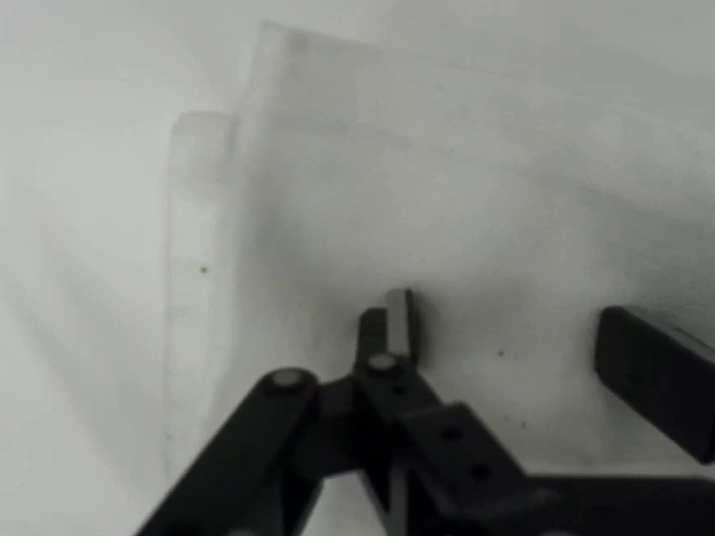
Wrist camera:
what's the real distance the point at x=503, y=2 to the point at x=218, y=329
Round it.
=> 0.12 meters
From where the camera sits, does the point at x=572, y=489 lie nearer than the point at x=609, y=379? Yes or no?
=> yes
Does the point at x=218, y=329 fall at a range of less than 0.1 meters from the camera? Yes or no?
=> no
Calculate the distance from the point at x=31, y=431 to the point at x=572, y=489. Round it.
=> 0.19 meters
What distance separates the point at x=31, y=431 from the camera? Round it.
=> 0.22 meters
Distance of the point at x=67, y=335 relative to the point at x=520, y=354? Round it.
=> 0.15 meters
